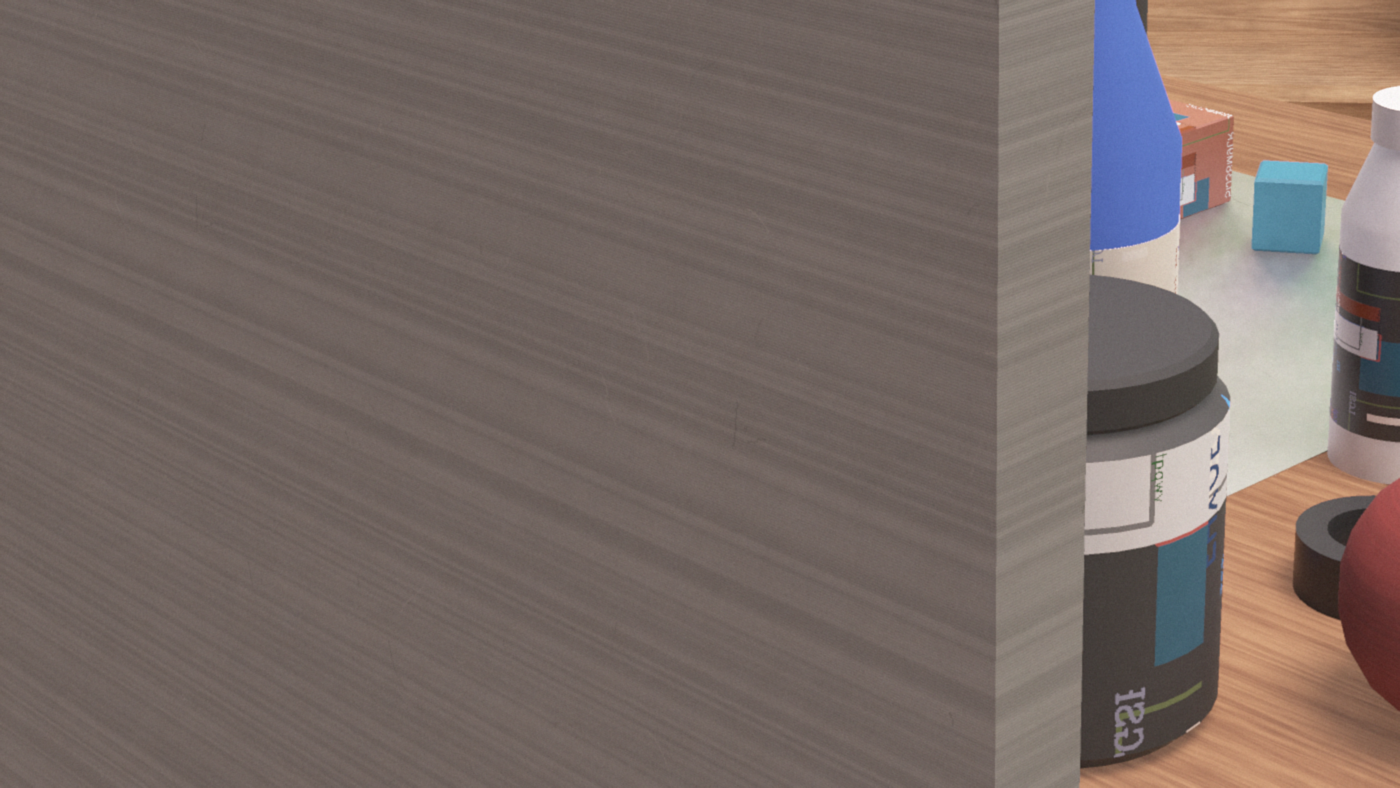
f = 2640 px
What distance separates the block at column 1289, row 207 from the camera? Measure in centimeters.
105.3 centimeters
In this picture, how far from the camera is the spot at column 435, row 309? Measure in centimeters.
47.9 centimeters
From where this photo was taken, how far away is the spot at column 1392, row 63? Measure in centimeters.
258.4 centimeters
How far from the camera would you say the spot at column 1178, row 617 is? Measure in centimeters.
68.8 centimeters
